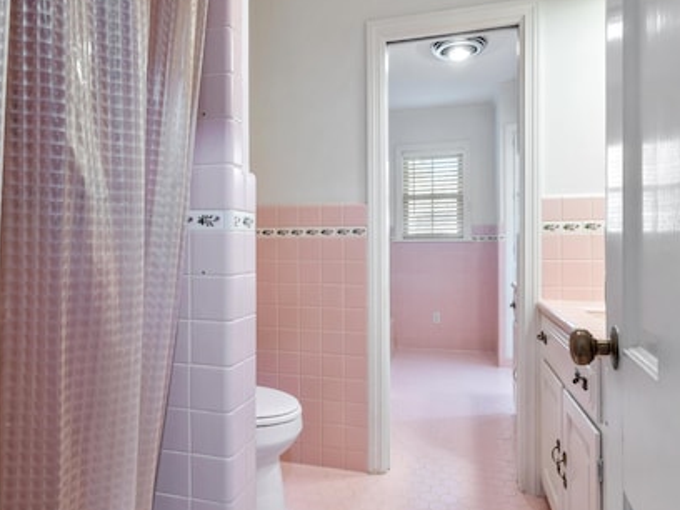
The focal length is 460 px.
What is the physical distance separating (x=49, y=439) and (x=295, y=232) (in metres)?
1.60

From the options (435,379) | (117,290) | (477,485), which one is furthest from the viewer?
(435,379)

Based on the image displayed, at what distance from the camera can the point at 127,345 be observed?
86cm

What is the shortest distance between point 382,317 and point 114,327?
4.82 ft

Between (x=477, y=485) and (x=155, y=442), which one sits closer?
(x=155, y=442)

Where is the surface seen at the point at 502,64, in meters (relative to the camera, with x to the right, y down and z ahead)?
(1.23, -1.46, 3.51)

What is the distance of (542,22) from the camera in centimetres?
197

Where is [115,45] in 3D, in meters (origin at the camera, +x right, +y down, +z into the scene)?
(-0.43, -0.40, 0.84)

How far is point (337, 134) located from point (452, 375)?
2409 millimetres

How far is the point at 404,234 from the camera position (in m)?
4.69

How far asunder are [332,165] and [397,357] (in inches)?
105

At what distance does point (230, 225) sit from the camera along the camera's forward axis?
1.08 meters

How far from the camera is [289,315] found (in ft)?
7.41

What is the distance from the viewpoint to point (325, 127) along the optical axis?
2189mm

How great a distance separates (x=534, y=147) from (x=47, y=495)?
202 cm

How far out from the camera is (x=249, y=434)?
116 centimetres

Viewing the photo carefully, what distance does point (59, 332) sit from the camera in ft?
2.43

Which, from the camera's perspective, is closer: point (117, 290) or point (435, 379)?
point (117, 290)

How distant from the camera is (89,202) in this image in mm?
773

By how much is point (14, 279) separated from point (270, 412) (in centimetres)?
111

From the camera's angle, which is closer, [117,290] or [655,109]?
[655,109]

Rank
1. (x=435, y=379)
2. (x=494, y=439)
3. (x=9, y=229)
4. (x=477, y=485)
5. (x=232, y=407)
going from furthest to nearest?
(x=435, y=379) > (x=494, y=439) > (x=477, y=485) > (x=232, y=407) > (x=9, y=229)

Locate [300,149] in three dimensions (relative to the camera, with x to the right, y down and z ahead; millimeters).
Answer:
(-197, -521, 2230)
